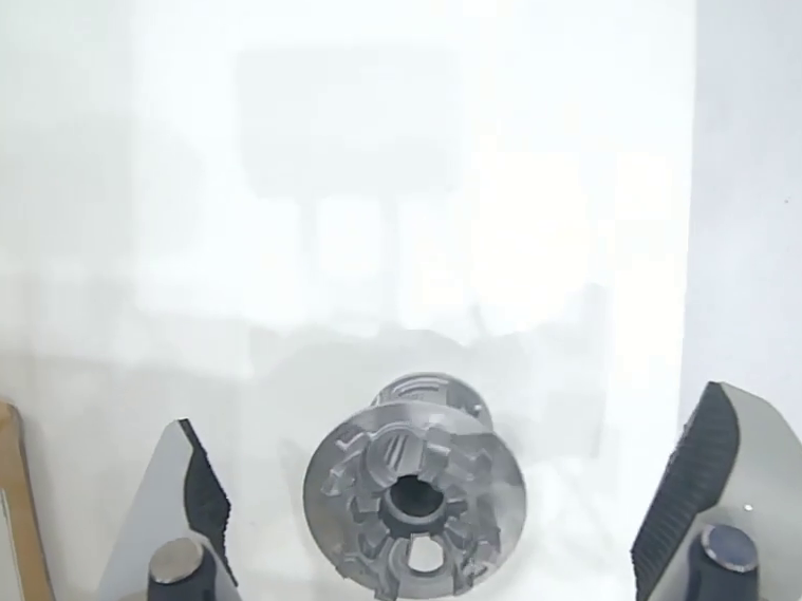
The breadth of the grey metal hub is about 53mm.
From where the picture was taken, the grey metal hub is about 125mm away.
